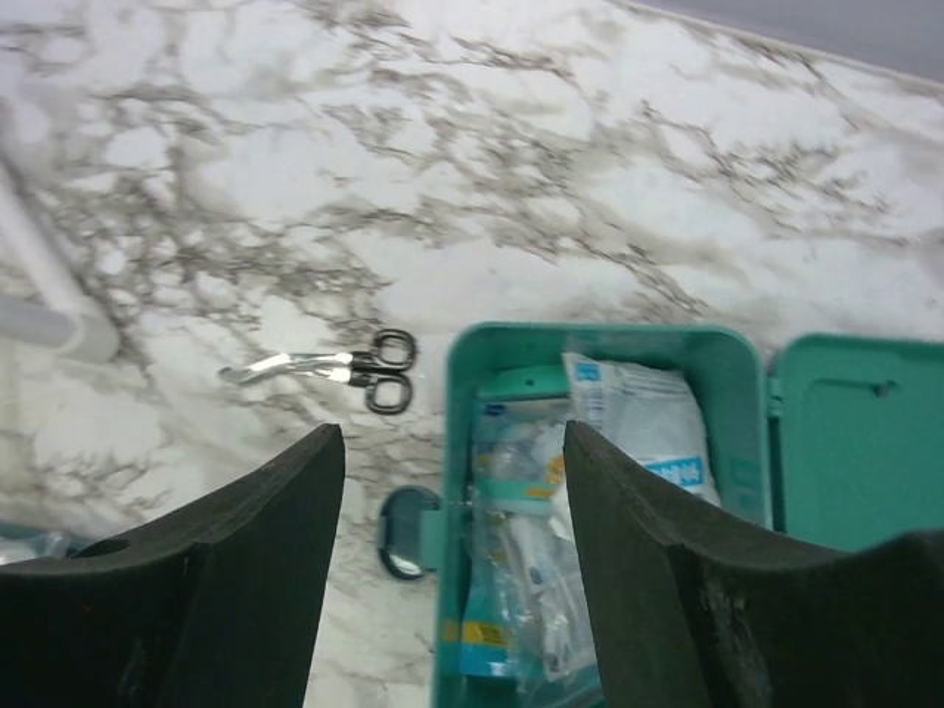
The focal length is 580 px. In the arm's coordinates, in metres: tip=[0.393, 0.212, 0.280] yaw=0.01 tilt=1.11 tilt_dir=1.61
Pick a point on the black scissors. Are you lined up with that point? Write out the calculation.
Black scissors: pixel (372, 369)
Where the gripper would land if it went straight down: (491, 471)
Offset right in the picture ≈ -0.086 m
Offset up in the picture ≈ 0.076 m
Picture right, in the arm's axes = (cos(yaw), sin(yaw)) = (cos(0.01), sin(0.01)) = (1.000, 0.010)
Picture up, in the arm's axes = (-sin(yaw), cos(yaw)) = (-0.010, 1.000)
Move = offset right * picture right + offset up * picture up = -0.086 * (1.000, 0.010) + 0.076 * (-0.010, 1.000) = (-0.087, 0.075) m
Target = tip + move = (0.393, 0.212) + (-0.087, 0.075) = (0.306, 0.287) m
Length of the move = sqrt((-0.087)^2 + 0.075^2) = 0.115 m
Lined up (within 0.02 m)? 0.115 >= 0.02, so no
